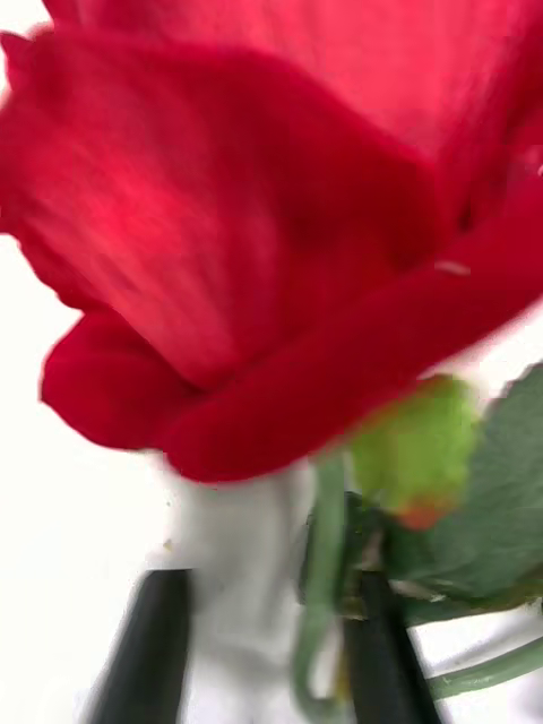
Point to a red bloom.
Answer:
[249, 249]

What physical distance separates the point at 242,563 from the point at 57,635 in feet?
0.153

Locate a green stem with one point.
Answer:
(324, 554)

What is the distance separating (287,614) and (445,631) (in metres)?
0.043

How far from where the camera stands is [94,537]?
10.3cm

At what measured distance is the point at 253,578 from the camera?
109 millimetres

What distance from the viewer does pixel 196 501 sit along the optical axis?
10.5cm

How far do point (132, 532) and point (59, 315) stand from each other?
0.172 feet

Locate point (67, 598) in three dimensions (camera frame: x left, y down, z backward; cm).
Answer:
(4.8, 5.6, -10.4)

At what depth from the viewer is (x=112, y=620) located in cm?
10.6

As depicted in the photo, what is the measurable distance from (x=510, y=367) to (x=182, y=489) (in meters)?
0.086

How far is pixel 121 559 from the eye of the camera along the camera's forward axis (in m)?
0.104

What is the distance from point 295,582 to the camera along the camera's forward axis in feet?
0.355

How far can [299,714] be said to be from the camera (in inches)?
4.45

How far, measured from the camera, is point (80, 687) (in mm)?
107

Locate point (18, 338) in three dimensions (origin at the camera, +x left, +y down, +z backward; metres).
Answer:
(0.054, -0.005, -0.096)
